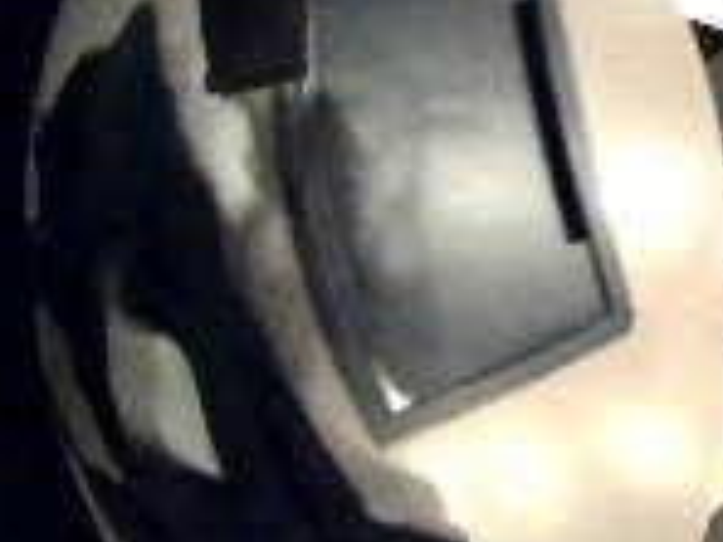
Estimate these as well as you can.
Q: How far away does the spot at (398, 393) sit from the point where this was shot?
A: About 16.8 cm.
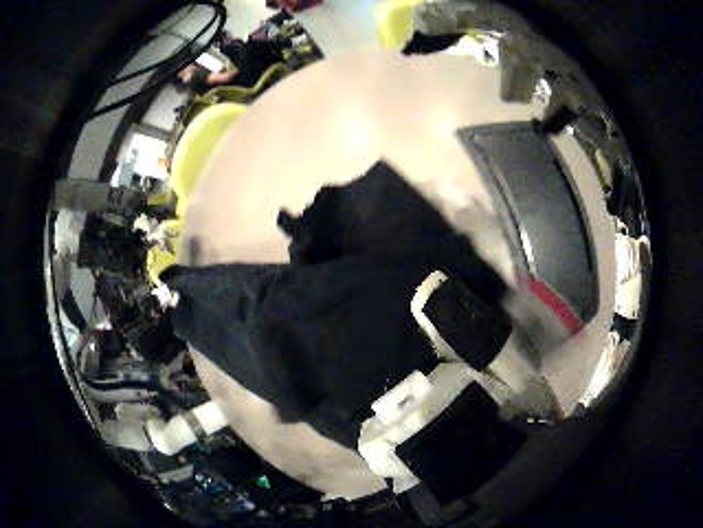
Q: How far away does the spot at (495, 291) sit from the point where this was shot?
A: About 8.9 cm.
